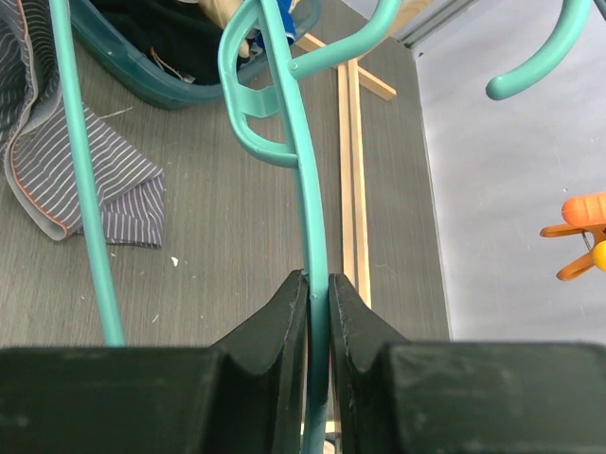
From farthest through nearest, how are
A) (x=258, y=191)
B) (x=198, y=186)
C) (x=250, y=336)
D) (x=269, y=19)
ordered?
(x=258, y=191) → (x=198, y=186) → (x=269, y=19) → (x=250, y=336)

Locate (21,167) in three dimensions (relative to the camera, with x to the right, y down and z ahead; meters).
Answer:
(-0.247, -0.052, 0.372)

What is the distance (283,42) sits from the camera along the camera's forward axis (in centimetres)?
13.2

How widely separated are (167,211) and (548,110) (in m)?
0.659

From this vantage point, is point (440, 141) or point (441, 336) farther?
point (440, 141)

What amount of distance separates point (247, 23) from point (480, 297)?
706mm

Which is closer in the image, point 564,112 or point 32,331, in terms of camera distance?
point 32,331

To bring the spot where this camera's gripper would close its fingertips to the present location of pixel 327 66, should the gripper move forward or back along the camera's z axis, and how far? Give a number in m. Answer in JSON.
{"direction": "back", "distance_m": 0.018}

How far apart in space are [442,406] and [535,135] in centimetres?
81.1

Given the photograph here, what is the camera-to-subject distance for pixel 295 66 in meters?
0.130

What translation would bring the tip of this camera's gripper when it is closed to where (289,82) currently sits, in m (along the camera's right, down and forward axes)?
(-0.009, -0.065, -0.019)

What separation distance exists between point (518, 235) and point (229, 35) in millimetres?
692

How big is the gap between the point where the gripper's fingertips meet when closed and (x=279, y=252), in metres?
0.401

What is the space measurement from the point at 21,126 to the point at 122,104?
13.7 cm

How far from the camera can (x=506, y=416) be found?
0.029 meters

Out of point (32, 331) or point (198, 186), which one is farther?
point (198, 186)

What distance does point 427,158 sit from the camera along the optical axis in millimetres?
861

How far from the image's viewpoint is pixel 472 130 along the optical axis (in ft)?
2.666

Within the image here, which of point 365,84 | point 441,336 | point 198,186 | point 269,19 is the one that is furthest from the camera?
point 365,84

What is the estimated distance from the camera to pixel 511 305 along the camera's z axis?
2.233 feet

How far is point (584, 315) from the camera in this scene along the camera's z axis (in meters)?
0.593

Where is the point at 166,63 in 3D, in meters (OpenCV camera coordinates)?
(-0.149, -0.178, 0.456)

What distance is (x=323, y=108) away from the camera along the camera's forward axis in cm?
69.1

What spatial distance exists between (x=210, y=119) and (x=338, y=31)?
389mm

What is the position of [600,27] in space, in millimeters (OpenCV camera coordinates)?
(503, -337, 663)

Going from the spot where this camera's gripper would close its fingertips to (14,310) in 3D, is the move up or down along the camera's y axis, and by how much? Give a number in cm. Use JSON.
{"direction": "down", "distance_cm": 5.2}

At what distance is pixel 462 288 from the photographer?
75.6cm
